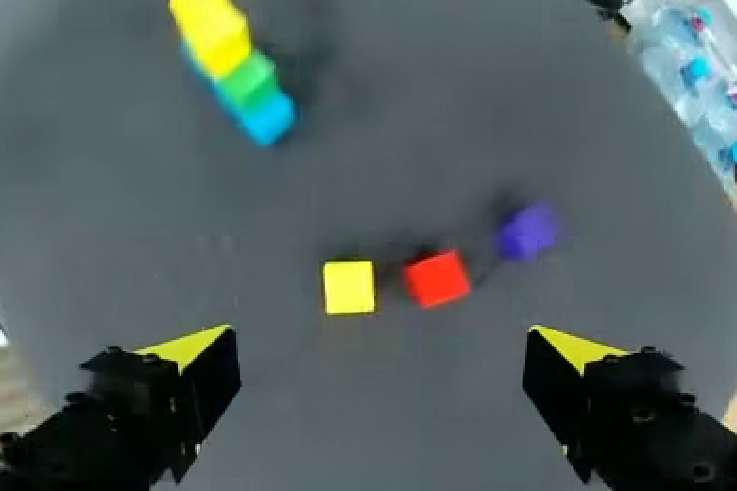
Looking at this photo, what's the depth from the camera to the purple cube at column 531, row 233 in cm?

About 27.5 cm

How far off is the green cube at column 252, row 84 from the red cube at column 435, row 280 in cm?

About 17.4 cm

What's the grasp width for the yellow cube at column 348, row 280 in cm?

About 3.1 cm

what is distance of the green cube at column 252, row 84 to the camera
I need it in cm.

About 23.7 cm

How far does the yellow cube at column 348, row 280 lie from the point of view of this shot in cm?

About 24.6 cm

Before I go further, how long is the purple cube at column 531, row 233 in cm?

About 4.9 cm

